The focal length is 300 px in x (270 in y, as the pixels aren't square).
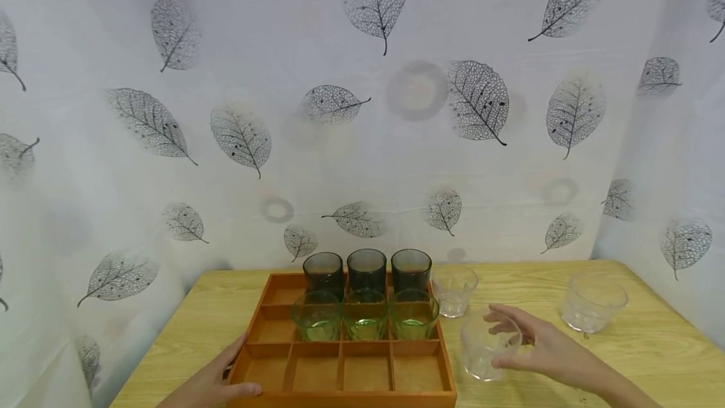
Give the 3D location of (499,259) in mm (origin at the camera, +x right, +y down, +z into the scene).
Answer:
(318, 143, 705)

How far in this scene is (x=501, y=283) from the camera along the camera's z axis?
0.667m

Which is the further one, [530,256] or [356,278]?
[530,256]

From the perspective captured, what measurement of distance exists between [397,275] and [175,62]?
1.753ft

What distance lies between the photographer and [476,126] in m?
0.542

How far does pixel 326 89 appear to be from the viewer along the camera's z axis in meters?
0.513

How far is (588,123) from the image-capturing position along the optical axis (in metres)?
0.540

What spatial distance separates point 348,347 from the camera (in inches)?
20.12

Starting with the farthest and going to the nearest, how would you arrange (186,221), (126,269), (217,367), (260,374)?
(186,221) → (126,269) → (260,374) → (217,367)

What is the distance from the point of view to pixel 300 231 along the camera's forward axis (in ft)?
2.257

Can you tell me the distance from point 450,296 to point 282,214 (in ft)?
1.318

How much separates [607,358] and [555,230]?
0.273m

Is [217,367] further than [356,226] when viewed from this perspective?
No

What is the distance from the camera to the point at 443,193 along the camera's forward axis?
2.034 ft

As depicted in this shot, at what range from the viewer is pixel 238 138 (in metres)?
0.556

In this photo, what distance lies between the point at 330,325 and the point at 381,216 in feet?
0.852

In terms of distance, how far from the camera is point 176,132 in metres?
0.568

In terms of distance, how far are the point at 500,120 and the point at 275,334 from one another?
0.598 meters

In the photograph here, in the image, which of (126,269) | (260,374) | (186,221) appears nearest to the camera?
(260,374)

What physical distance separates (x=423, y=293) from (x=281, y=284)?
1.096 ft

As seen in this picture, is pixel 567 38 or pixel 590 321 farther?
pixel 590 321

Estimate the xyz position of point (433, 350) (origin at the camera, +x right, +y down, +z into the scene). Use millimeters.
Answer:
(119, 273, 505)

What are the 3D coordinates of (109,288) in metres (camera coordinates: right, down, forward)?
(-0.448, 0.166, 0.532)
